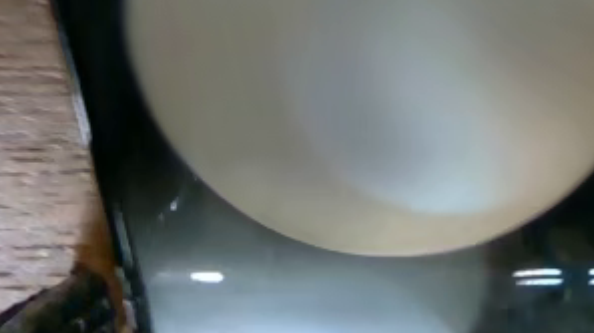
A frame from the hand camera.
Distance from camera to point [386, 245]: does it exceed 5.8 centimetres?
(1) No (2) Yes
(2) Yes
Measure how far point [27, 81] and point [440, 61] are from each other.
(1) 2.8 centimetres (2) 1.5 centimetres (3) 5.3 centimetres (4) 0.8 centimetres
(3) 5.3 centimetres
depth from camera for point [440, 61]
(1) 12.3 centimetres (2) 7.3 centimetres
(2) 7.3 centimetres
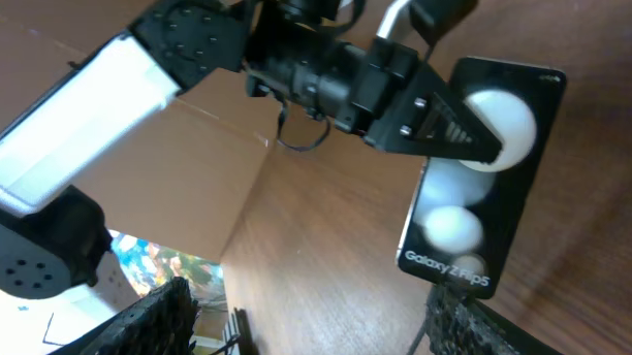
Distance from camera to point [286, 206]: does it exceed 52 centimetres?
(1) No (2) Yes
(2) Yes
Measure how far point [361, 170] and point [286, 206] are from each other.
(1) 25.7 centimetres (2) 12.6 centimetres (3) 52.3 centimetres
(1) 25.7 centimetres
depth from camera for point [374, 201]
(1) 43.7 centimetres (2) 23.1 centimetres
(1) 43.7 centimetres
